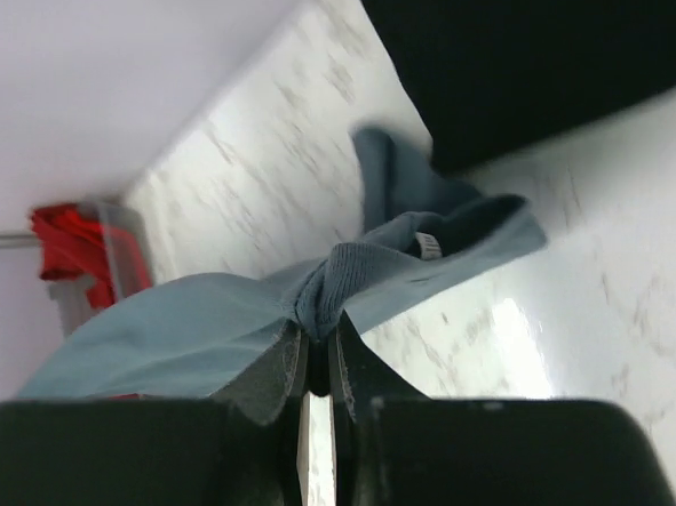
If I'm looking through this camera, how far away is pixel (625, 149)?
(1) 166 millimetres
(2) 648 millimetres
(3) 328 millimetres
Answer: 3
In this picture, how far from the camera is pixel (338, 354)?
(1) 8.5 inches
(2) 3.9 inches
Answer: 2
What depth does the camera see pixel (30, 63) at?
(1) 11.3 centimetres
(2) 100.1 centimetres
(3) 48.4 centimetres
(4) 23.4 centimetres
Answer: 3
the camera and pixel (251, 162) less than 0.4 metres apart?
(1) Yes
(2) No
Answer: 2
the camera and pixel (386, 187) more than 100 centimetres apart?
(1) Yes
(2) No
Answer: 2
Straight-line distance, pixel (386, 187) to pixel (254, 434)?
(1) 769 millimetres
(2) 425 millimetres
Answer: 2
